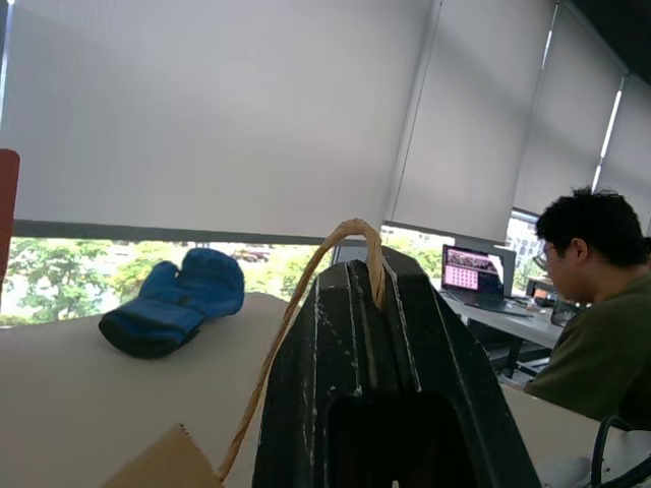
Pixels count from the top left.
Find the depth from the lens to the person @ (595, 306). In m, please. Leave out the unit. 0.839
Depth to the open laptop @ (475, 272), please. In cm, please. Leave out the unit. 169.6
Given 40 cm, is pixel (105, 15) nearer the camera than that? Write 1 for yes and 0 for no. 0
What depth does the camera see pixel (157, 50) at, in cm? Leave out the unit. 78.8
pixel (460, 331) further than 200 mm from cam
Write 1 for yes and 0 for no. 0
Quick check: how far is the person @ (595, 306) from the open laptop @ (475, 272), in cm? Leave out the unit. 85.9
